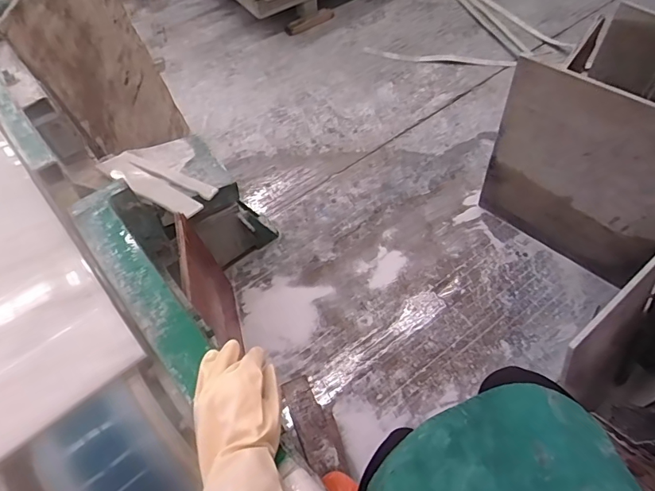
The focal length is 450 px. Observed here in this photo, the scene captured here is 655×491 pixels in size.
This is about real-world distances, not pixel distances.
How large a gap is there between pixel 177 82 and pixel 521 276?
168.8 cm

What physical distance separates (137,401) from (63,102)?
943 mm

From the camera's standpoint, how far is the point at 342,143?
1.798 meters

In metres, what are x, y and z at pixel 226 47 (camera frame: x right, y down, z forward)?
(-0.487, -0.967, 2.226)

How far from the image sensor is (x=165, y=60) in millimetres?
2178

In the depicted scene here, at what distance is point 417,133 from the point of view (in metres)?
1.781

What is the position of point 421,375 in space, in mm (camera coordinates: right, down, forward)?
(271, 372, 1260)

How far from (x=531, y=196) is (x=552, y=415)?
97.9 cm

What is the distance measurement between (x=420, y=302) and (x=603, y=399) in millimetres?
571

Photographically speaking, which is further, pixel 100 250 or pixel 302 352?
pixel 302 352

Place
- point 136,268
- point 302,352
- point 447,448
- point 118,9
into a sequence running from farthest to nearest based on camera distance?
point 118,9
point 302,352
point 136,268
point 447,448

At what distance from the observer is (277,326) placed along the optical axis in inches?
55.06

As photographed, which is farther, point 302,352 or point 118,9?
point 118,9

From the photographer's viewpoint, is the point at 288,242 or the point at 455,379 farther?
the point at 288,242

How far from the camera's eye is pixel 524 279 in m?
1.376

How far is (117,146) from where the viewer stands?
1.377 m

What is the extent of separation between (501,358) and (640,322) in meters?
0.382

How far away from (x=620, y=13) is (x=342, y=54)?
1.126m

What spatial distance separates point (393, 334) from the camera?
1.335 meters

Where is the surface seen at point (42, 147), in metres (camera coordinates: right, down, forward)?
(-0.488, -0.169, 0.813)

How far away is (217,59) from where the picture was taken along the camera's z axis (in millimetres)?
2164

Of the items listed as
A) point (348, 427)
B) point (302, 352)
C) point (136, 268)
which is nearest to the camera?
point (136, 268)

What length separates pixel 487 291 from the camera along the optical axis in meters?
1.366
